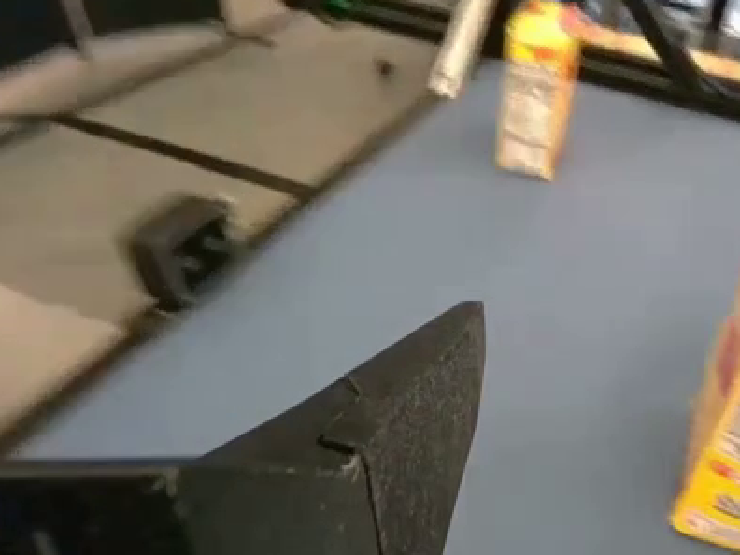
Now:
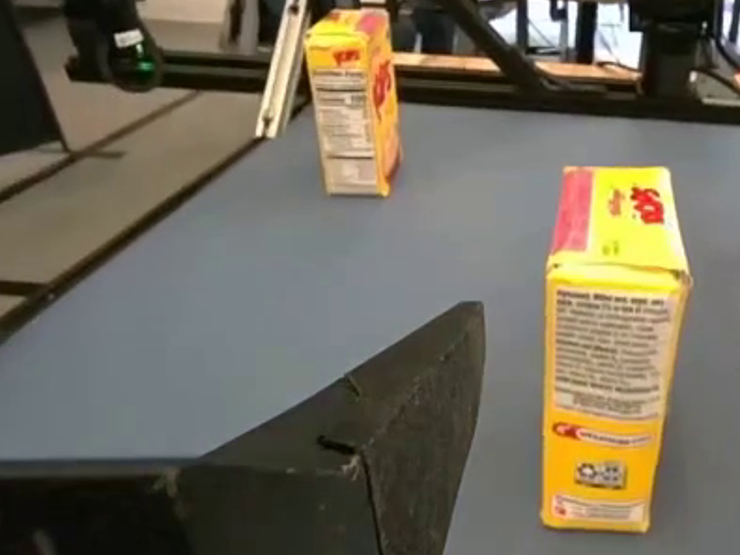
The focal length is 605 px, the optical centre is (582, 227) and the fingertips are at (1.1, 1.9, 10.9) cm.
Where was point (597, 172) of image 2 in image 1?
out of view
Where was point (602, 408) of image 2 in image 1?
out of view
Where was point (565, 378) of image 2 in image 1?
[733, 432]
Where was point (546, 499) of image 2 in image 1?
[681, 511]
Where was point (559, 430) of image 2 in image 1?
[713, 467]
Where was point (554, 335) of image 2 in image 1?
[736, 402]
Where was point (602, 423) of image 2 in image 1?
out of view
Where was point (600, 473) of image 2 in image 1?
[736, 506]
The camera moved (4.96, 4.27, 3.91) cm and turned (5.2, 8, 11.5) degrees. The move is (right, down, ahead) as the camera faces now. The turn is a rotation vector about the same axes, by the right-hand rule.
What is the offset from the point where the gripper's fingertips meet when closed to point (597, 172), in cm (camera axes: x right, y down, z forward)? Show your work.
Same point in image 1: out of view, so can't triangulate
Depth ≈ 22.6 cm
Right of the camera = (x − centre x) × depth ÷ focal length = (597 − 582) × 22.6 ÷ 605 = 0.6 cm
Down from the camera = (y − centre y) × depth ÷ focal length = (172 − 227) × 22.6 ÷ 605 = -2.1 cm
From the fingertips = (right, down, depth) − fingertips = (0.6, -2.1, 22.6) − (1.1, 1.9, 10.9) = (-0.5, -4.0, 11.7) cm
Between the fingers? no
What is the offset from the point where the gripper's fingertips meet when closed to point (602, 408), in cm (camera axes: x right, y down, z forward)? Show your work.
Same point in image 1: out of view, so can't triangulate
Depth ≈ 19.9 cm
Right of the camera = (x − centre x) × depth ÷ focal length = (602 − 582) × 19.9 ÷ 605 = 0.7 cm
Down from the camera = (y − centre y) × depth ÷ focal length = (408 − 227) × 19.9 ÷ 605 = 6.0 cm
From the fingertips = (right, down, depth) − fingertips = (0.7, 6.0, 19.9) − (1.1, 1.9, 10.9) = (-0.4, 4.1, 9.0) cm
Between the fingers? no
